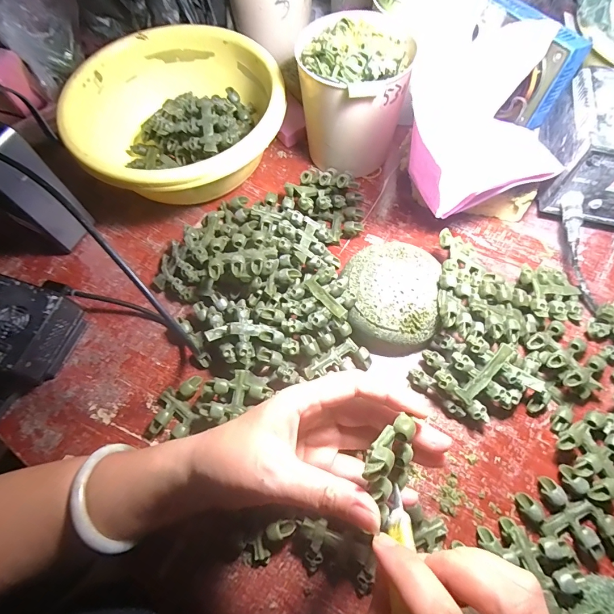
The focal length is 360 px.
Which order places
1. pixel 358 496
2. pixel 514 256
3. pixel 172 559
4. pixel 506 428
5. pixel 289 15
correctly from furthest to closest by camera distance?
pixel 289 15 → pixel 514 256 → pixel 506 428 → pixel 172 559 → pixel 358 496

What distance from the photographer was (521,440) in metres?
0.303

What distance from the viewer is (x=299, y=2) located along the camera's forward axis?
441mm

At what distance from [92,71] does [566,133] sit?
50.8cm

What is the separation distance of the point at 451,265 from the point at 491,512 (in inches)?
8.09

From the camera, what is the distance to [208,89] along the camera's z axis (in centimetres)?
47.2

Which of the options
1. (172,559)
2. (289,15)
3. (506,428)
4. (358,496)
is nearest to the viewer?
(358,496)

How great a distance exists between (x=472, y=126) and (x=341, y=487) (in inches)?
15.62

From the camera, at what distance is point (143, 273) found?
1.259ft

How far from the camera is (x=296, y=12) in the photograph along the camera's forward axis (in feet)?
1.466

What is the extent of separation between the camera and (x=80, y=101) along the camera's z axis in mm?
389

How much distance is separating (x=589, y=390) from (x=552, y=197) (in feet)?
0.634

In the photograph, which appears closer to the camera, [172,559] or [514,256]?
[172,559]

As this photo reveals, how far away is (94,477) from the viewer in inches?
9.50

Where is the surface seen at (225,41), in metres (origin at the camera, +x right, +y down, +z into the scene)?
(-0.094, -0.306, 0.414)

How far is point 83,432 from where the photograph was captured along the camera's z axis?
31.6 centimetres

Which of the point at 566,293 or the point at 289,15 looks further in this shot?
the point at 289,15

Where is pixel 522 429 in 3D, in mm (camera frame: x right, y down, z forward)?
(184, 105, 307)

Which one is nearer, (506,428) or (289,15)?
(506,428)

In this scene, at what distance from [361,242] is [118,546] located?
0.334 metres

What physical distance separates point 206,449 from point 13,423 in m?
0.223

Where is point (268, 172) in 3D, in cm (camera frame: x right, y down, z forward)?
(-4.7, -16.4, 43.6)

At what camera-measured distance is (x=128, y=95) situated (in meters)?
0.439
